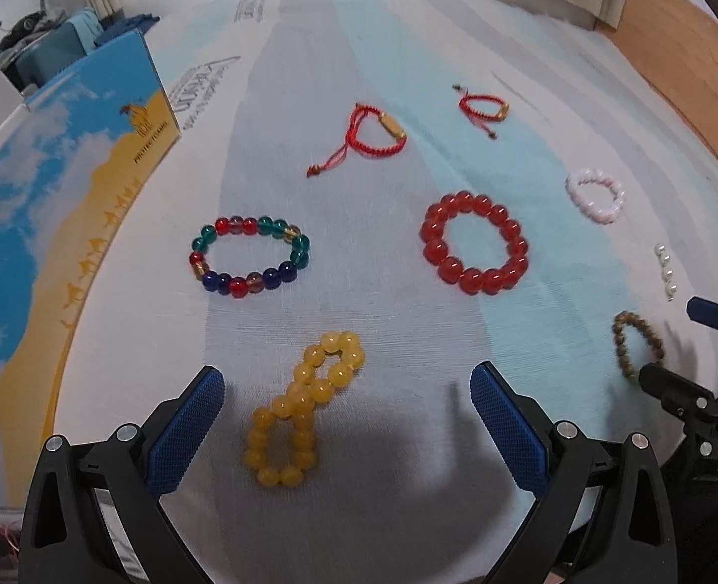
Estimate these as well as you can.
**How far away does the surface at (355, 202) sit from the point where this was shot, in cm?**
~18.4 cm.

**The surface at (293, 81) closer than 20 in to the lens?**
Yes.

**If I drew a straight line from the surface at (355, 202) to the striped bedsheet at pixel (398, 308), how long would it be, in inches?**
~2.9 in.

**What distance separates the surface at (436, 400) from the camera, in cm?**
~13.5 cm.

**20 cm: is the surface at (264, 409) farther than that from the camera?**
No.

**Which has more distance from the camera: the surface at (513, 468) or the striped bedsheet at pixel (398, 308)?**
The striped bedsheet at pixel (398, 308).

